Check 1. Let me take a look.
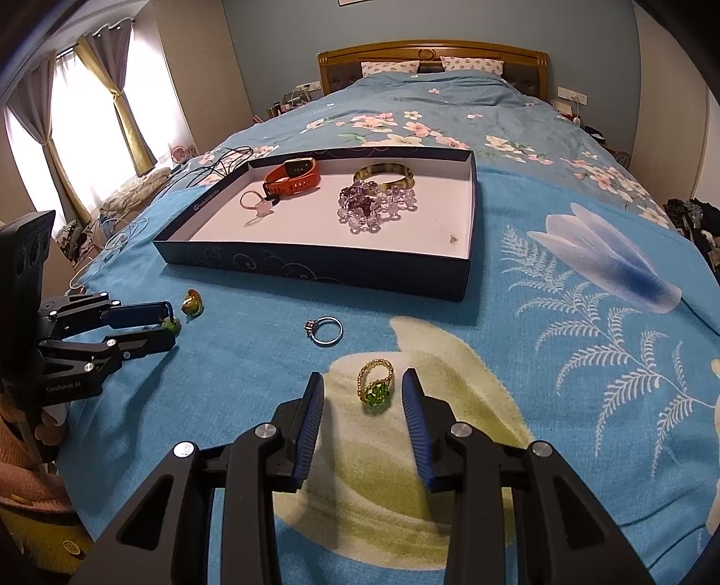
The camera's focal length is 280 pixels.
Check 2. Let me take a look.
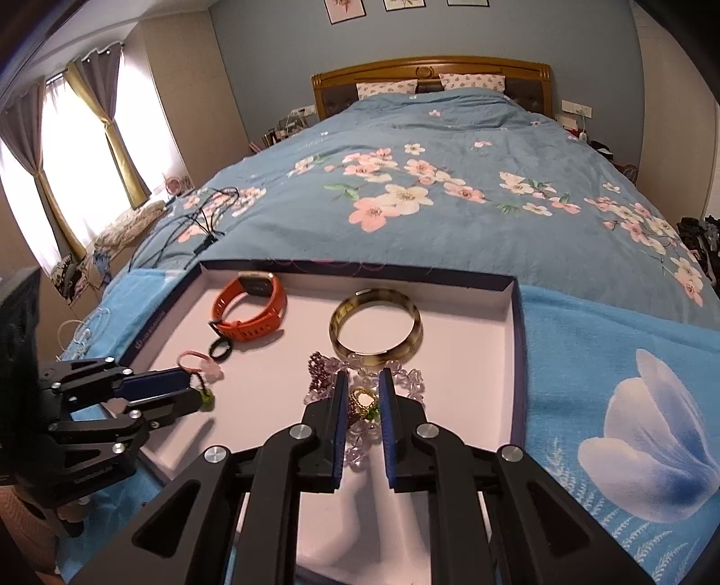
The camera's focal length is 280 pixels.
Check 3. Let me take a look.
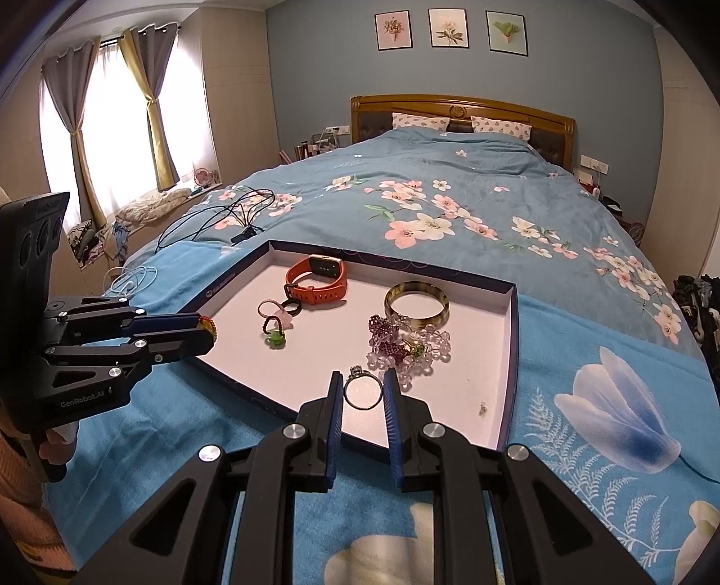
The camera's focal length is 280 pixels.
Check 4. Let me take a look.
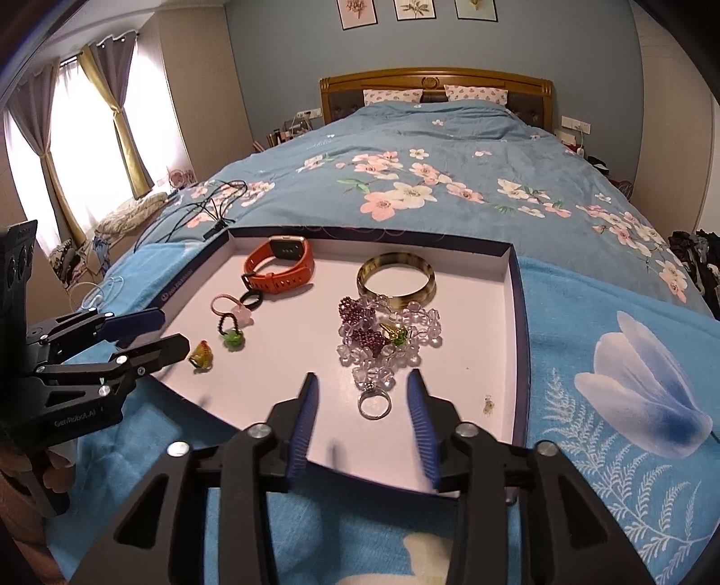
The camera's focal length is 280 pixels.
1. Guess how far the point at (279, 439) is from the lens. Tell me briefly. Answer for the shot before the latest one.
7.3 cm or so.
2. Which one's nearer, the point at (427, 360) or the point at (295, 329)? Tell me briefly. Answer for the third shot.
The point at (427, 360) is closest.
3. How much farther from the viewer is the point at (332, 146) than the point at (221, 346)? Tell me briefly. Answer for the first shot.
34.4 cm, approximately.
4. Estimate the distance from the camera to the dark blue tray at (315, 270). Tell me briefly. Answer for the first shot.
17.5 cm, roughly.
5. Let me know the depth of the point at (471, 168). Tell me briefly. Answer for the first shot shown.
About 23.1 cm.
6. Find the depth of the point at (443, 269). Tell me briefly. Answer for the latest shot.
22.2 cm.
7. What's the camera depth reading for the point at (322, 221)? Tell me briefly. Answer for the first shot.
It's about 23.2 cm away.
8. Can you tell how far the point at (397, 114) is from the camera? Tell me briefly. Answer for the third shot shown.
The camera is 170.4 cm from the point at (397, 114).
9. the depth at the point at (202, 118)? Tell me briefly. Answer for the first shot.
Depth: 171.5 cm.
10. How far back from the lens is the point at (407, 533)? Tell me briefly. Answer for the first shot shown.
8.3 cm from the camera.
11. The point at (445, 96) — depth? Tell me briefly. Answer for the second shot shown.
Depth: 123.9 cm.
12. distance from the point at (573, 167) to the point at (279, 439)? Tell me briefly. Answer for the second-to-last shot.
Looks like 236.7 cm.
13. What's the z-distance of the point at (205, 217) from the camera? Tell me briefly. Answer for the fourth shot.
It's roughly 70.2 cm from the lens.
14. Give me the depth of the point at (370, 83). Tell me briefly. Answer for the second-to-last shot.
Its depth is about 172.5 cm.
